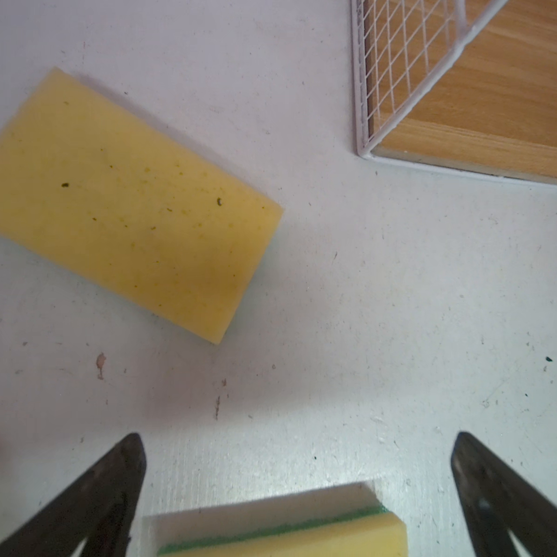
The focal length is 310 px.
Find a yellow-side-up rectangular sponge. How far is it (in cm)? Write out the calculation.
Location: (81, 183)
Edges: (82, 275), (155, 130)
Apparent size = √((155 - 82)² + (275 - 130)²) = 162 px
Real size ≈ 6.7 cm
Depth = focal length × real size / apparent size = 310 × 6.7 / 162 = 12.8 cm
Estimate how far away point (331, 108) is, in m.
0.19
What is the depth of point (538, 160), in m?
0.22
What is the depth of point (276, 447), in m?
0.16
